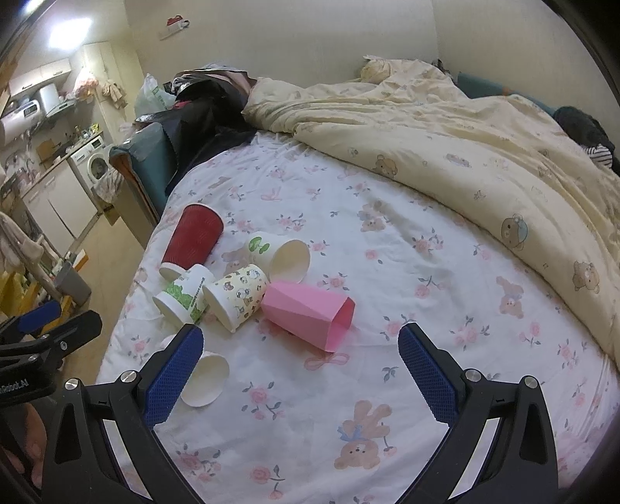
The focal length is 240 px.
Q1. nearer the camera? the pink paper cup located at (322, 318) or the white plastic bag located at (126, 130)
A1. The pink paper cup.

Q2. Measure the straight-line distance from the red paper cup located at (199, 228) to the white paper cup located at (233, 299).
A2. About 17.3cm.

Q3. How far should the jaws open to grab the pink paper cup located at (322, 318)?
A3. About 5.8cm.

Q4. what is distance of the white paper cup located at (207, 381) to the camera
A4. About 23.3cm.

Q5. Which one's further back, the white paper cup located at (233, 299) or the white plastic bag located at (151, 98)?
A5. The white plastic bag.

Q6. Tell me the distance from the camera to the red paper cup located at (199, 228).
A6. About 37.4cm.

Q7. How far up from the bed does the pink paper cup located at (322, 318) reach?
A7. About 6.0cm.

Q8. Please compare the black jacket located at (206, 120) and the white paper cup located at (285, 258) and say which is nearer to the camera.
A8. The white paper cup.

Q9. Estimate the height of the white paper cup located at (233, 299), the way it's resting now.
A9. About 6.8cm.

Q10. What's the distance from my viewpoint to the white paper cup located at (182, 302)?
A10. About 27.5cm.

